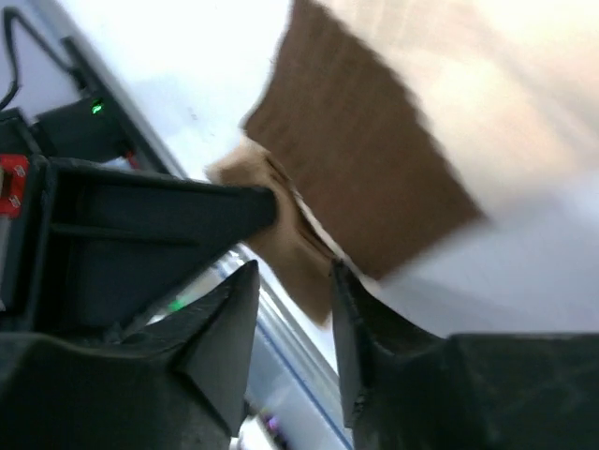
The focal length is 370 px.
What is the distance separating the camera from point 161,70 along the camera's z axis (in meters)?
0.224

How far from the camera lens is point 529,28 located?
66 millimetres

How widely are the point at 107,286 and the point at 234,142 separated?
9.3cm

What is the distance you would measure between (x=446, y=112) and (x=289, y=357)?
0.269 metres

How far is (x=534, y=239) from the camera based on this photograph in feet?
0.283

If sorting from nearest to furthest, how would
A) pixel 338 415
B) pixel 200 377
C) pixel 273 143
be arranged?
pixel 200 377 < pixel 273 143 < pixel 338 415

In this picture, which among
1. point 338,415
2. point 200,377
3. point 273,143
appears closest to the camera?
point 200,377

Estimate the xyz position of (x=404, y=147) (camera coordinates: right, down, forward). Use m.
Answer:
(0.027, -0.021, 0.103)

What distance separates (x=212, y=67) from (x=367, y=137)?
97 millimetres

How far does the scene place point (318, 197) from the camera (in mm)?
147

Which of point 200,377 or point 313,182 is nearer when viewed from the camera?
point 200,377

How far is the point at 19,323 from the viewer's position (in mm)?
117

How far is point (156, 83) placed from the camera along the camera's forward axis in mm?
242

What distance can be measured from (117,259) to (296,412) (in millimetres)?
348

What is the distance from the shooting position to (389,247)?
13.0cm

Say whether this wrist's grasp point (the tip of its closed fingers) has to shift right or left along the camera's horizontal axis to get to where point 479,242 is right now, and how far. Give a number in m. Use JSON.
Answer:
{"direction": "right", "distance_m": 0.052}

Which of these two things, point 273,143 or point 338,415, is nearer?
point 273,143

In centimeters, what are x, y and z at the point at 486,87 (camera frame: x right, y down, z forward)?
(3.8, -2.9, 7.7)

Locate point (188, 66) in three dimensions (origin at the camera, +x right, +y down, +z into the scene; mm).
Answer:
(-62, -82, 190)

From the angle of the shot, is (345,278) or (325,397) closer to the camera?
(345,278)

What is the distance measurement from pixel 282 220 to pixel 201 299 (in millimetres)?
64

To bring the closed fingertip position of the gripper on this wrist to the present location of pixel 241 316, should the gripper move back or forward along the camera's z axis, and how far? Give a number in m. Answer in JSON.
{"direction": "back", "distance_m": 0.037}

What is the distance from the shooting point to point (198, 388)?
0.072m

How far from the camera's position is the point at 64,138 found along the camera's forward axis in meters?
0.329

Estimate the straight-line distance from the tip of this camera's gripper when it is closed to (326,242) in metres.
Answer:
0.019

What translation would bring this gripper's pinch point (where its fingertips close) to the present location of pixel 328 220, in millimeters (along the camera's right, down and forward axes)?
(14, -19, 0)
